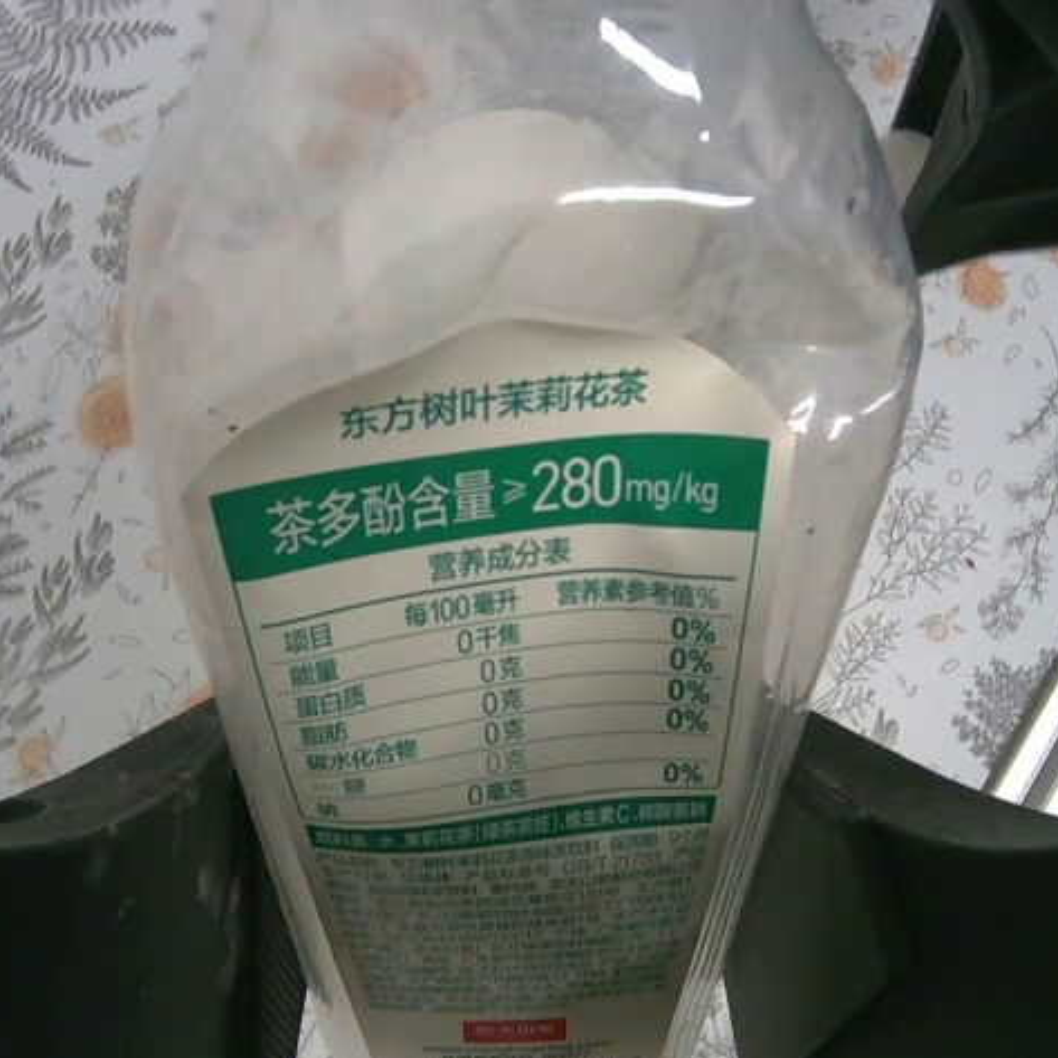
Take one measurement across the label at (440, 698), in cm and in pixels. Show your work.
True size ≈ 4.4 cm
Opposite edges: (247, 698), (757, 698)
Apparent size = 757 − 247 = 510 px
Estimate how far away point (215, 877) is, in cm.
8.5
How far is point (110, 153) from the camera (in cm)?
38.1
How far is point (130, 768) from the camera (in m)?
0.087
